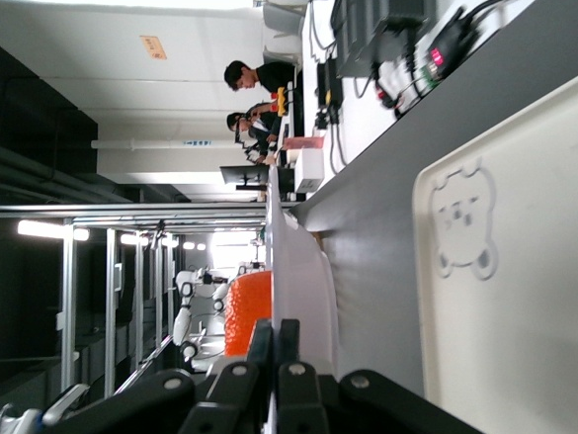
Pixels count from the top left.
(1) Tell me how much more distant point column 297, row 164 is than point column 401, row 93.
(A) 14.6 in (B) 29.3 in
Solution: B
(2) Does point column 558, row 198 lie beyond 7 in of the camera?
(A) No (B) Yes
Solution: B
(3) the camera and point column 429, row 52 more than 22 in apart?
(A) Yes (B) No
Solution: B
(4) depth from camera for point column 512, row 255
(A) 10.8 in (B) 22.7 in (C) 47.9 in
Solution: A
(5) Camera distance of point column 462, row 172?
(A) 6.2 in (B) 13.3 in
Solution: B
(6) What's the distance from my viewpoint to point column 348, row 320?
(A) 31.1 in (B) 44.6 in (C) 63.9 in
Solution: A
